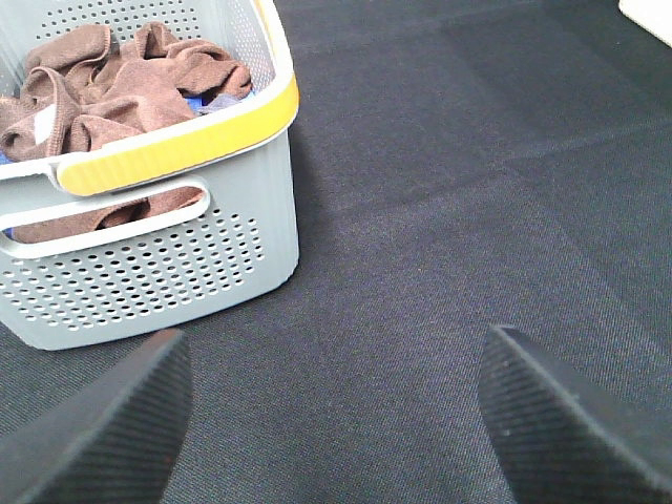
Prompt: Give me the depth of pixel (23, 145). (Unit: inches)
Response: around 16.0 in

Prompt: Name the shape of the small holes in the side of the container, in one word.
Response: Round

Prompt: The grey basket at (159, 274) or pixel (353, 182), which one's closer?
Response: the grey basket at (159, 274)

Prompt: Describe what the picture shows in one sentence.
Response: A grey perforated plastic basket with a yellow handle, filled with brown cloth, sits on a dark fabric surface, with two blurry dark gripper fingers in the foreground.

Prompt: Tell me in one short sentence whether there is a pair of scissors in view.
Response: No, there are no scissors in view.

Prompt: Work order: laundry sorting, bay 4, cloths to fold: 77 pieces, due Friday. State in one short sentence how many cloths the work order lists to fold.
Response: The work order lists 77 pieces to fold.

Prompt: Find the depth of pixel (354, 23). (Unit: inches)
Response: around 28.4 in

